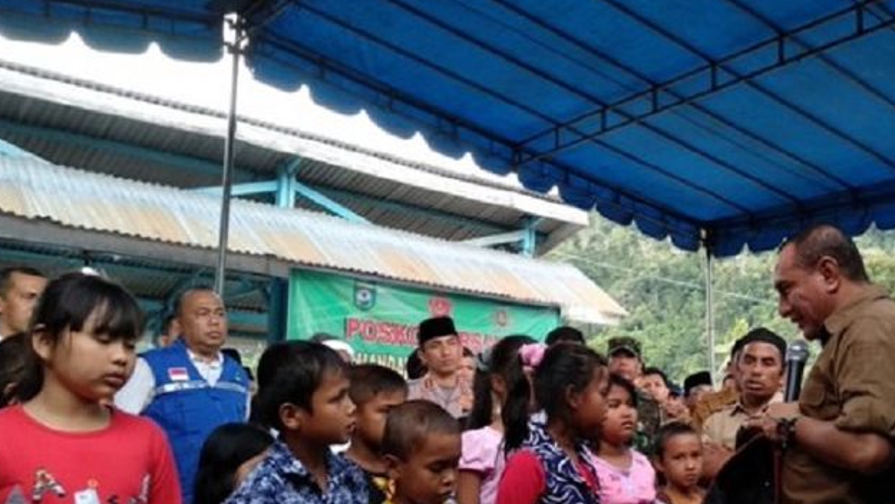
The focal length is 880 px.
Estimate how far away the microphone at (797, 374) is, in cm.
262.3
